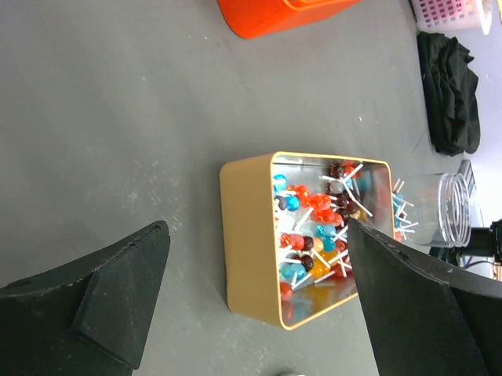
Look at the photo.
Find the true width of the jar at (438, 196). 79 mm
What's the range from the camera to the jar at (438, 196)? 332 mm
